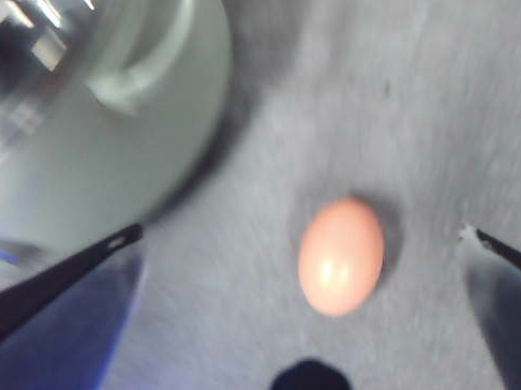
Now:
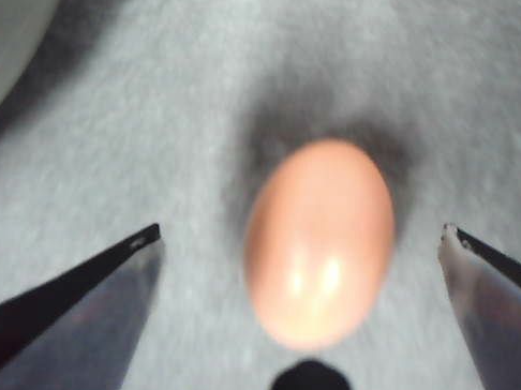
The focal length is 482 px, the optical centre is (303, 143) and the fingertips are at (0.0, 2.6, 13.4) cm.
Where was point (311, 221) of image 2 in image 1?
[335, 242]
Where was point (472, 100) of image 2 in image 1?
[435, 181]
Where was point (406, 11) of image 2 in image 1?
[395, 136]
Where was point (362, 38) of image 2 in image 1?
[371, 150]
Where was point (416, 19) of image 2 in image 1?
[401, 140]
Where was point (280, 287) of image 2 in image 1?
[317, 284]
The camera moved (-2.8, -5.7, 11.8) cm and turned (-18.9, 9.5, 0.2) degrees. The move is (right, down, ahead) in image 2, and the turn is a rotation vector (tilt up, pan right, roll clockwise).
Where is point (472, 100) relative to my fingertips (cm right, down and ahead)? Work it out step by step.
In image 1: (435, 181)
Lens distortion: small
Corrected for the turn = (435, 181) rotated by (18.9, -9.5, -0.2) degrees = (354, 20)
Disparity in x = 354 - 472 = -118 px
Pixels from centre = 354 - 303 = 51 px
Depth = (focal length × move right - pixels from centre × move ahead) / disparity = (482 × (-2.8) - 51 × 11.8) / (-118) = (-1349.6 - 601.8) / (-118) = -1951.4 / (-118) = 16.5 cm
Right of the camera = (x - centre x) × depth / focal length = (472 - 303) × 16.5 / 482 = 5.8 cm
Down from the camera = (y - centre y) × depth / focal length = (100 - 143) × 16.5 / 482 = -1.5 cm
From the fingertips = (right, down, depth) - fingertips = (5.8, -1.5, 16.5) - (0.0, 2.6, 13.4) = (5.8, -4.1, 3.1) cm
If I closed now, would that point be between the fingertips? no
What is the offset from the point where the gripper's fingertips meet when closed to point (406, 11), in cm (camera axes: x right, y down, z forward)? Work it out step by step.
In image 1: (395, 136)
Lens distortion: small
Corrected for the turn = (395, 136) rotated by (18.9, -9.5, -0.2) degrees = (316, -29)
Disparity in x = 316 - 406 = -90 px
Pixels from centre = 316 - 303 = 13 px
Depth = (focal length × move right - pixels from centre × move ahead) / disparity = (482 × (-2.8) - 13 × 11.8) / (-90) = (-1349.6 - 153.4) / (-90) = -1503 / (-90) = 16.7 cm
Right of the camera = (x - centre x) × depth / focal length = (406 - 303) × 16.7 / 482 = 3.6 cm
Down from the camera = (y - centre y) × depth / focal length = (11 - 143) × 16.7 / 482 = -4.6 cm
From the fingertips = (right, down, depth) - fingertips = (3.6, -4.6, 16.7) - (0.0, 2.6, 13.4) = (3.6, -7.2, 3.3) cm
If I closed now, would that point be between the fingertips? no
